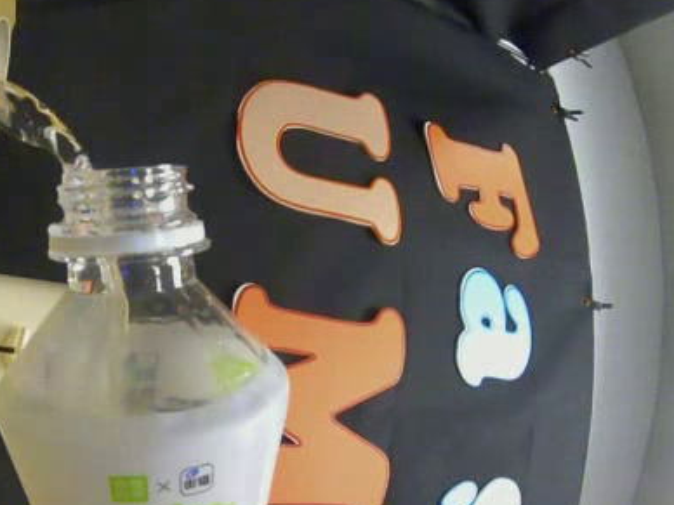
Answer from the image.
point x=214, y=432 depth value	86 millimeters
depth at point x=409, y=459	816 millimeters
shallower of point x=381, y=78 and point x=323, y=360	point x=323, y=360
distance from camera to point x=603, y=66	1990 millimeters
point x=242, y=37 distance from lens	890 millimeters
